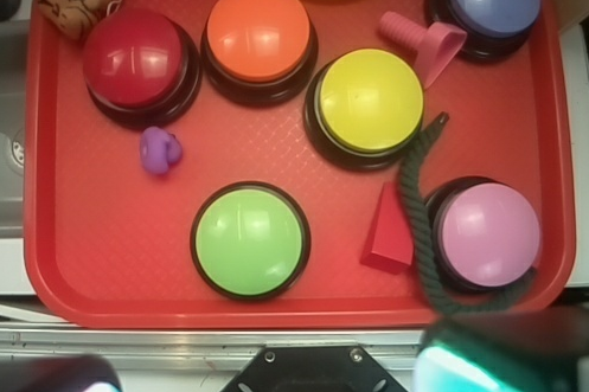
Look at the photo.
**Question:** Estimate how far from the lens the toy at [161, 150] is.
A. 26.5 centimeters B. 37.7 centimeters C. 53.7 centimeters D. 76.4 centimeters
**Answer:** A. 26.5 centimeters

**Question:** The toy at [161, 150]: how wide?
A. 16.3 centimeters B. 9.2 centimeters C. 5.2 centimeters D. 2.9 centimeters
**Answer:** D. 2.9 centimeters

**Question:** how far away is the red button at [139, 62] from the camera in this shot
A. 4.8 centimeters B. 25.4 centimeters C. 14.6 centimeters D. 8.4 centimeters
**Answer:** B. 25.4 centimeters

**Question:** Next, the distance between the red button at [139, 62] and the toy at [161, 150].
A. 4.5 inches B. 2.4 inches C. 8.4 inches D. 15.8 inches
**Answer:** B. 2.4 inches

